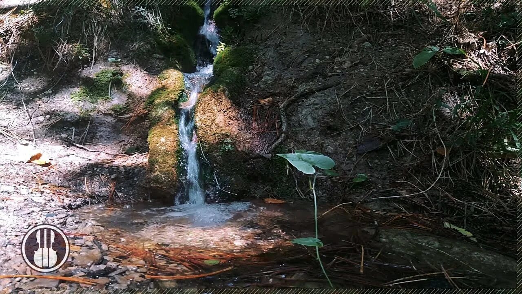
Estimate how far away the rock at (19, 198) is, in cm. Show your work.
Edges: (9, 197), (27, 197)
Actual span ≈ 3.2 cm
Apparent span = 27 - 9 = 18 px
Focal length ≈ 380 px
Depth = focal length * actual span / apparent span = 380 * 3.2 / 18 = 67.6 cm
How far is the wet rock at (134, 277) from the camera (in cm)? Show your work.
Edges: (125, 276), (144, 276)
Actual span ≈ 2.2 cm
Apparent span = 144 - 125 = 19 px
Depth = focal length * actual span / apparent span = 380 * 2.2 / 19 = 44.0 cm
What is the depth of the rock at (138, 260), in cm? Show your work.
Edges: (130, 261), (144, 261)
Actual span ≈ 1.9 cm
Apparent span = 144 - 130 = 14 px
Depth = focal length * actual span / apparent span = 380 * 1.9 / 14 = 51.6 cm
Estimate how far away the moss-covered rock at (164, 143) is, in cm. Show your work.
Edges: (168, 68), (162, 199)
Actual span ≈ 30.8 cm
Apparent span = sqrt((168 - 162)^2 + (199 - 68)^2) = 131 px
Depth = focal length * actual span / apparent span = 380 * 30.8 / 131 = 89.3 cm
